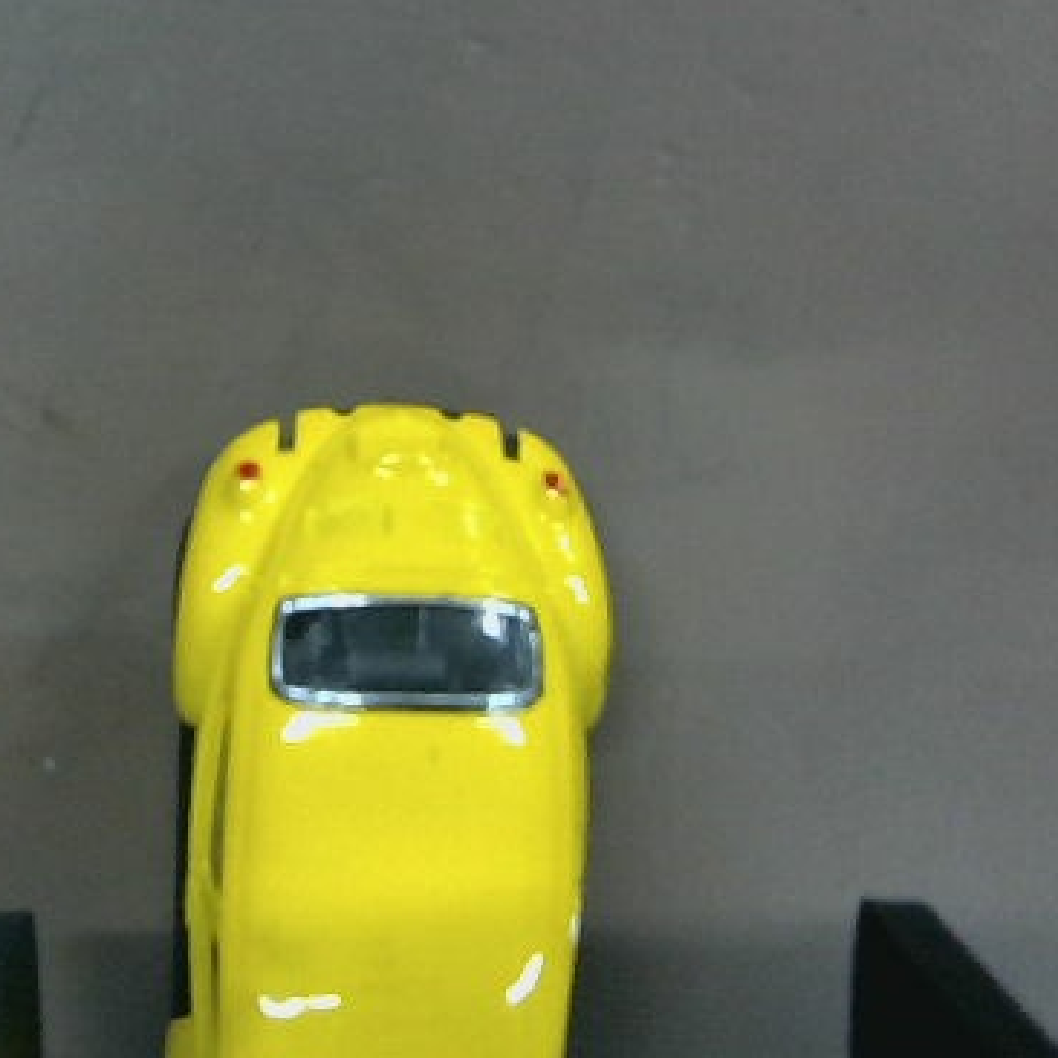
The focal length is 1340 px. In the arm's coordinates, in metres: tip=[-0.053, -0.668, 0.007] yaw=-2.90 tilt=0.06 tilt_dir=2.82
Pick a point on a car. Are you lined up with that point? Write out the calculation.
Car: pixel (394, 585)
Where the gripper would land: (440, 949)
Offset right in the picture ≈ -0.006 m
Offset up in the picture ≈ 0.050 m
Picture right, in the arm's axes = (cos(yaw), sin(yaw)) = (cos(-2.90), sin(-2.90)) = (-0.971, -0.239)
Picture up, in the arm's axes = (-sin(yaw), cos(yaw)) = (0.239, -0.971)
Move = offset right * picture right + offset up * picture up = -0.006 * (-0.971, -0.239) + 0.050 * (0.239, -0.971) = (0.018, -0.047) m
Target = tip + move = (-0.053, -0.668) + (0.018, -0.047) = (-0.035, -0.715) m
Distance to move = sqrt(0.018^2 + (-0.047)^2) = 0.050 m
Lined up (within 0.02 m)? 0.050 >= 0.02, so no
